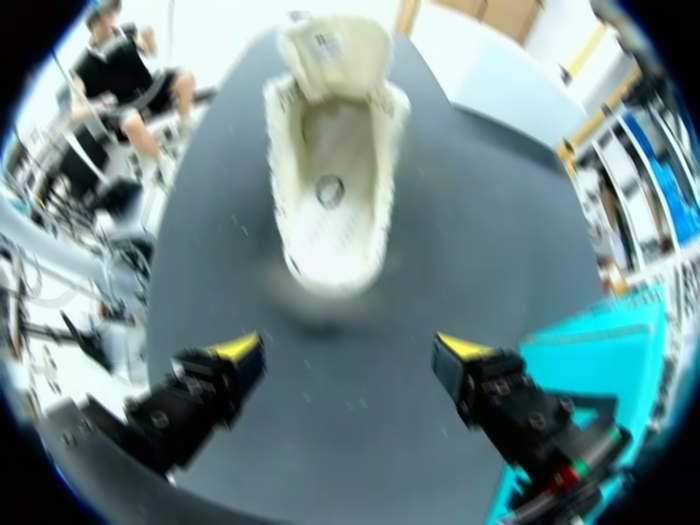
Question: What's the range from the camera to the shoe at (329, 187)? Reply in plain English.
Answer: As far as I can tell, the shoe at (329, 187) is 19.6 centimetres from the camera.

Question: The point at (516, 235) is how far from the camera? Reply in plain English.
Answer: The distance from the camera to the point at (516, 235) is 22.3 centimetres.

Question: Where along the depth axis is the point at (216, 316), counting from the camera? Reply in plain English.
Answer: The depth of the point at (216, 316) is 16.3 centimetres.

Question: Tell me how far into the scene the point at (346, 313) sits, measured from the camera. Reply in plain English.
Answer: From the lens, the point at (346, 313) is about 17.7 centimetres away.

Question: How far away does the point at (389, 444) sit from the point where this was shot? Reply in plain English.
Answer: The distance from the camera to the point at (389, 444) is 14.7 centimetres.

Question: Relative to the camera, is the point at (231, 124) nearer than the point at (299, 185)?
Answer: nope

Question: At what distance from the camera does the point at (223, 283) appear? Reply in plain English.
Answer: Measured from the camera, the point at (223, 283) is 17.2 centimetres away.

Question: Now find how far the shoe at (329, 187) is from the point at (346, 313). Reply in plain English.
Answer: The distance separating the point at (346, 313) and the shoe at (329, 187) is roughly 10.8 centimetres.

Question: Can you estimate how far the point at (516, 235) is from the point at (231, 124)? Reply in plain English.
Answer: The distance of the point at (231, 124) from the point at (516, 235) is about 37.6 centimetres.

